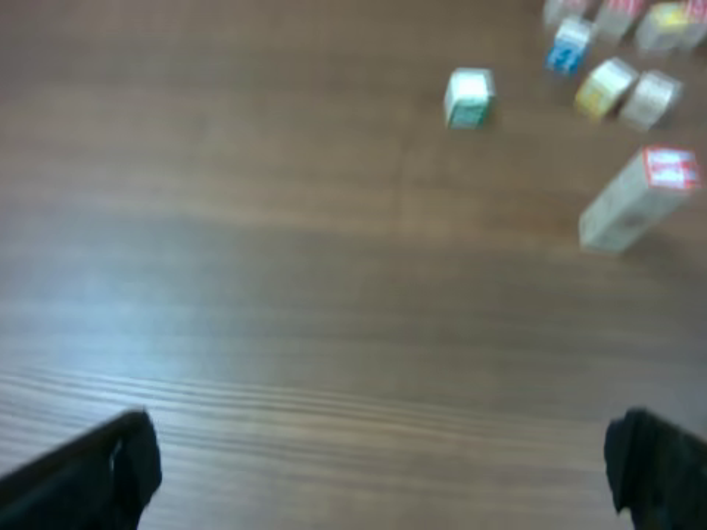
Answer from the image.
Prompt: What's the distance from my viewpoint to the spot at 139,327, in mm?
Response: 319 millimeters

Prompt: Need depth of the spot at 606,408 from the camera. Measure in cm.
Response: 30.2 centimeters

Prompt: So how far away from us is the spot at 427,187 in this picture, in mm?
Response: 370 millimeters

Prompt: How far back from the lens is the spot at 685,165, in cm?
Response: 27.6 centimeters

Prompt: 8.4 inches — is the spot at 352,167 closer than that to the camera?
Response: no

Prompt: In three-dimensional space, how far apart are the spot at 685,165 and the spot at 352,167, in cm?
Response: 22.7 centimeters

